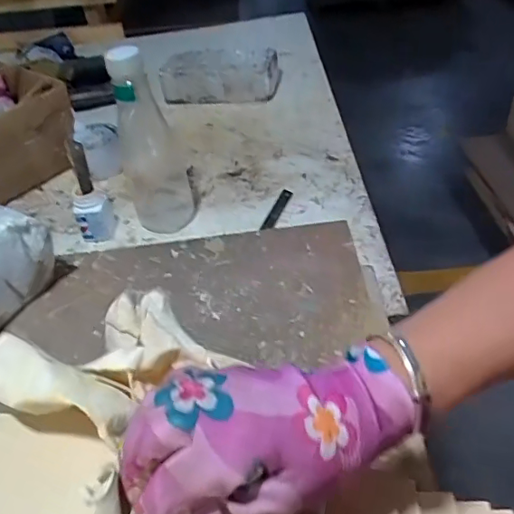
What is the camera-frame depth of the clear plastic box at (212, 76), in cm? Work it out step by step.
Edge pixels: (158, 77), (281, 75)
Actual size across the view: about 21.9 cm
Size in the image = sqrt((281 - 158)^2 + (77 - 75)^2) = 123 px
Focal length: about 550 px
Depth = focal length * actual size / size in the image = 550 * 21.9 / 123 = 97.9 cm
